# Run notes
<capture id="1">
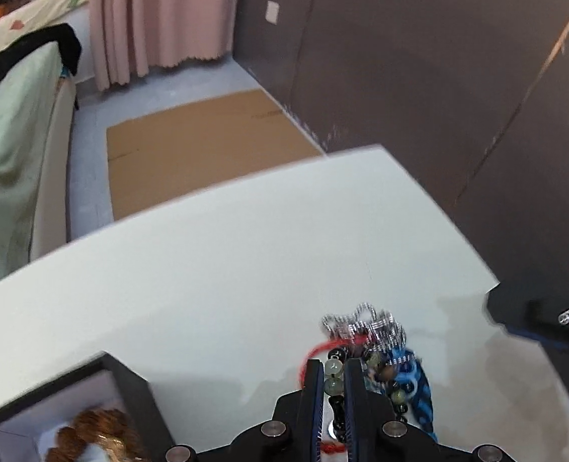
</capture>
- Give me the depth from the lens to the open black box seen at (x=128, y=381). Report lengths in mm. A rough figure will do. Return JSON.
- {"value_mm": 114}
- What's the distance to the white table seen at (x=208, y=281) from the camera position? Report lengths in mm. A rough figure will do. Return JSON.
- {"value_mm": 198}
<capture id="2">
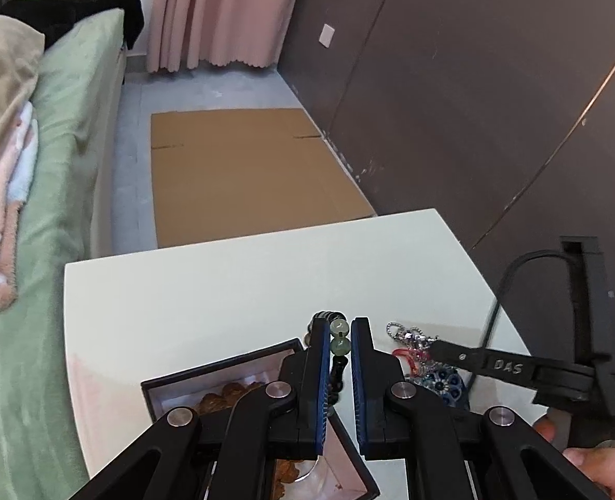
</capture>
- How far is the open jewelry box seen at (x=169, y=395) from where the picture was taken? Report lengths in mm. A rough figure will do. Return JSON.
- {"value_mm": 174}
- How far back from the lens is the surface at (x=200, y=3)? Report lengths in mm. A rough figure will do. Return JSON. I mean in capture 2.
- {"value_mm": 1030}
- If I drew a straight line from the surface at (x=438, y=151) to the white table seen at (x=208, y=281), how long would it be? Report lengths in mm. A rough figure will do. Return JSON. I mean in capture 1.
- {"value_mm": 604}
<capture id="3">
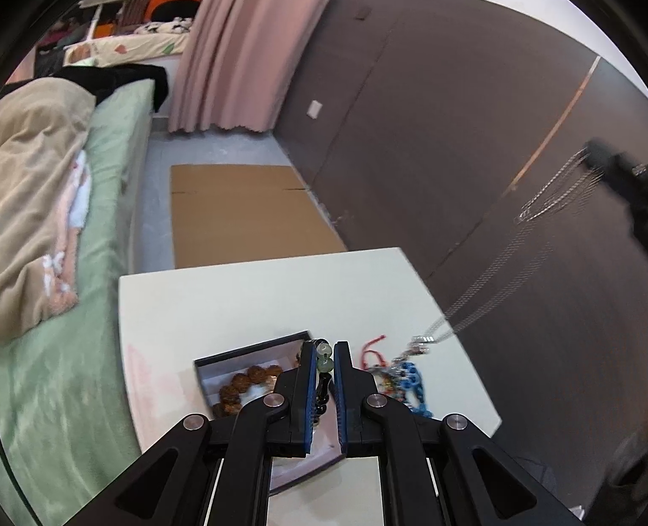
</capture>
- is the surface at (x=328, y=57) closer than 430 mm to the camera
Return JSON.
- {"value": false}
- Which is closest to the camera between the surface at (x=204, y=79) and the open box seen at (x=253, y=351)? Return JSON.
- {"value": "open box seen at (x=253, y=351)"}
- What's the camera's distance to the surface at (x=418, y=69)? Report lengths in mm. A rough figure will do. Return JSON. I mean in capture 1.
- {"value_mm": 583}
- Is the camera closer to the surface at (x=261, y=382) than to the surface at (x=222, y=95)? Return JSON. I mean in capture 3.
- {"value": true}
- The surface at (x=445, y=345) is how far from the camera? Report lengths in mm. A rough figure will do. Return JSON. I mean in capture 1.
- {"value_mm": 179}
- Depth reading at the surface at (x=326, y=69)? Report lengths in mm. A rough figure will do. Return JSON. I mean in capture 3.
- {"value_mm": 1085}
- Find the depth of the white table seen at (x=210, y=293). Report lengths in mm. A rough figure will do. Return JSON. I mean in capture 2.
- {"value_mm": 261}
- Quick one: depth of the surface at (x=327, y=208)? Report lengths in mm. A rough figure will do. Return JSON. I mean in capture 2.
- {"value_mm": 1011}
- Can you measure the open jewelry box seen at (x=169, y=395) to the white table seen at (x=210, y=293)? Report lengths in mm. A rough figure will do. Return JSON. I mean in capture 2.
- {"value_mm": 103}
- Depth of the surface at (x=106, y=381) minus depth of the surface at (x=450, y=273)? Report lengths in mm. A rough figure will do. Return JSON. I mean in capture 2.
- {"value_mm": -152}
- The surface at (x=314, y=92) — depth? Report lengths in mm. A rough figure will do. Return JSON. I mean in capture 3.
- {"value_mm": 1199}
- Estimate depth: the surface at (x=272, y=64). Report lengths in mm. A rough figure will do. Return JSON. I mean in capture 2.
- {"value_mm": 1567}
